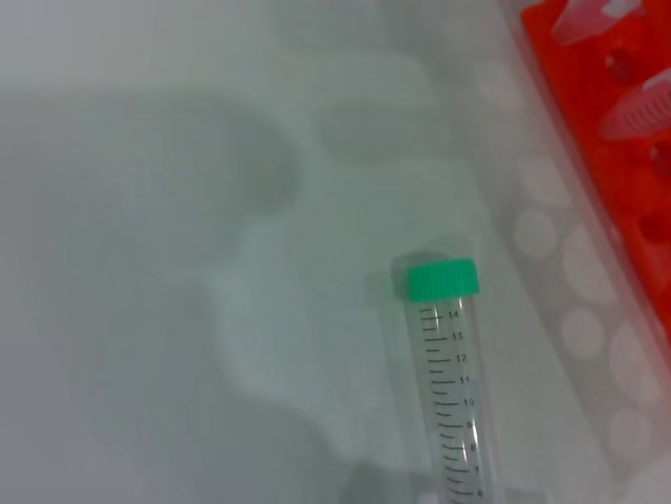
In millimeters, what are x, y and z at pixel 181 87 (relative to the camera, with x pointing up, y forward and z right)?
(46, 176, -40)

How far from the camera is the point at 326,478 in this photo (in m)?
0.172

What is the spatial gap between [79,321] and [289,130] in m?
0.077

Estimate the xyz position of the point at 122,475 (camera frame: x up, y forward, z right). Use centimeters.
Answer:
(-5.4, 15.7, -5.0)

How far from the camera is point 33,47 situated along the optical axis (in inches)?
6.48

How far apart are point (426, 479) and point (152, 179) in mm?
112

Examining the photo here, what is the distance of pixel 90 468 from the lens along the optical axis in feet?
0.509

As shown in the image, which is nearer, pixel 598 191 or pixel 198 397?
pixel 198 397

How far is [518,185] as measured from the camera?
20.4cm

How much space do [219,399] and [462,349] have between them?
0.227ft

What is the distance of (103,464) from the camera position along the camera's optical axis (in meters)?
0.156

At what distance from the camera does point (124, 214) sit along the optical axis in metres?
0.166

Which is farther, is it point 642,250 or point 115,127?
point 642,250

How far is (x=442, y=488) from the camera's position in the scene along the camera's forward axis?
18.1 centimetres

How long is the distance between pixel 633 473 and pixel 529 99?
0.122m

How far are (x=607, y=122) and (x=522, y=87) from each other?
0.029 meters

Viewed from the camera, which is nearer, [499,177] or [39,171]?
[39,171]

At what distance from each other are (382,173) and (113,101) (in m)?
0.077

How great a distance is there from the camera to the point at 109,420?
158 millimetres

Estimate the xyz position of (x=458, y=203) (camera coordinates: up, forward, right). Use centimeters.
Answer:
(1.6, 19.7, 4.0)

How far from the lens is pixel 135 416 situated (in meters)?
0.160
